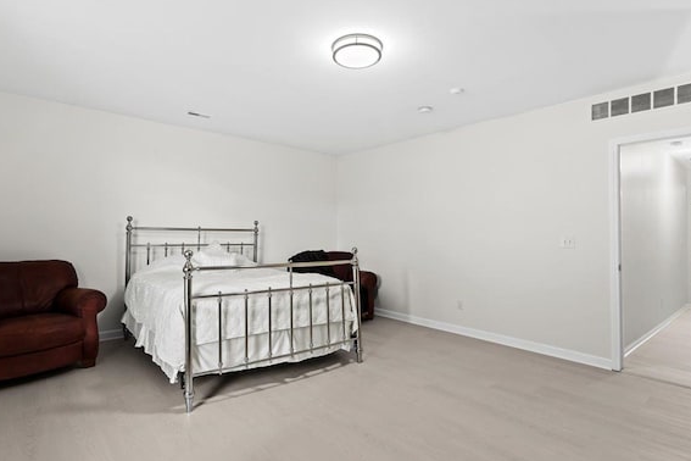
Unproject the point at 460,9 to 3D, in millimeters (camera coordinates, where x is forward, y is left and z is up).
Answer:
(2383, -716, 1387)

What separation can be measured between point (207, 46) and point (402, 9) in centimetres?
150

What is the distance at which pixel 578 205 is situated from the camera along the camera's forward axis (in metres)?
3.94

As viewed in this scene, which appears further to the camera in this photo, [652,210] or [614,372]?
[652,210]

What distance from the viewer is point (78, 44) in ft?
9.34

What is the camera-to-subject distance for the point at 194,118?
186 inches

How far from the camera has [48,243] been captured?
13.5ft

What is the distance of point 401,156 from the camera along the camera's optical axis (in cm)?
575

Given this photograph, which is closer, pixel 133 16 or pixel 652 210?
pixel 133 16

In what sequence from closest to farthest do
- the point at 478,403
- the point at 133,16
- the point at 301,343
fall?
the point at 133,16, the point at 478,403, the point at 301,343

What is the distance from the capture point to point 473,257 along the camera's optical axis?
4.85m

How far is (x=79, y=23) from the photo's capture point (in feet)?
8.38

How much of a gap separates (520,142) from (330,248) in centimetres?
356

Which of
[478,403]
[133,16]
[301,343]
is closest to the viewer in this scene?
[133,16]

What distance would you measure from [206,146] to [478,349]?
4377 millimetres

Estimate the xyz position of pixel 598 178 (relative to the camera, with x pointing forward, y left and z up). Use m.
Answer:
(3.79, -2.50, 0.51)

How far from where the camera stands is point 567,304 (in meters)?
4.01

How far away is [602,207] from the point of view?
3764 mm

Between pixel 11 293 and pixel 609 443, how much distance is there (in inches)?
197

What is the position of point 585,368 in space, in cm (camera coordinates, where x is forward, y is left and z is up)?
(370, -230, -133)

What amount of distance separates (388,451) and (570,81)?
135 inches

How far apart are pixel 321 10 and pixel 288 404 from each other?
2.77 metres

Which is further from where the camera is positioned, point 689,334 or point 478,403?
point 689,334
